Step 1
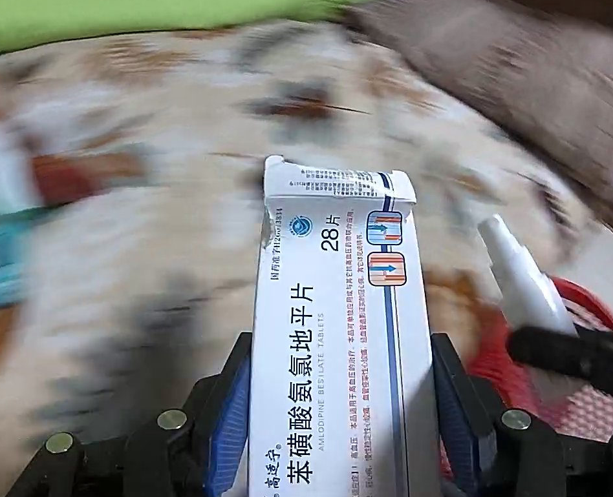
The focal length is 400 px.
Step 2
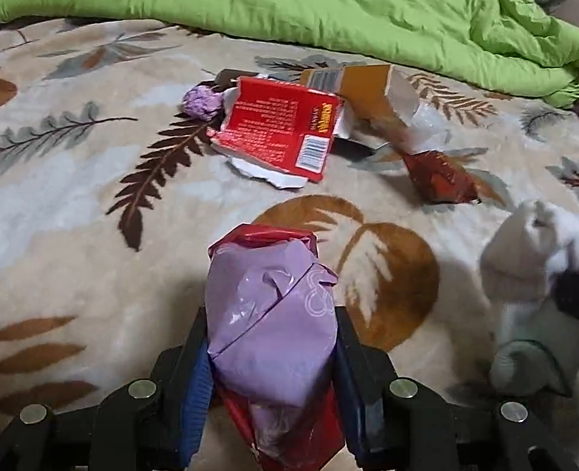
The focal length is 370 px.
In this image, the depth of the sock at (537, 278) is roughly 13.4 centimetres.
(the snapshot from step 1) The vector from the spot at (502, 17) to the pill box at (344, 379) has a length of 78.2 centimetres.
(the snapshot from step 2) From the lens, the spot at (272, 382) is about 9.5 centimetres away.
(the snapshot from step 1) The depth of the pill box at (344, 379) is 10.1 centimetres.
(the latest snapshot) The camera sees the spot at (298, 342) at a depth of 9.7 centimetres.
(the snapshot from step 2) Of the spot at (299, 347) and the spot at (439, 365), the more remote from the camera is the spot at (439, 365).
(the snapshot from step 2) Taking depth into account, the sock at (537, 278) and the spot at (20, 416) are 18.3 centimetres apart.
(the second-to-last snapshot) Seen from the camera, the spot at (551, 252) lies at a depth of 40.4 centimetres.
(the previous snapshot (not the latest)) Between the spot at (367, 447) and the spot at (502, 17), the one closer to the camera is the spot at (367, 447).
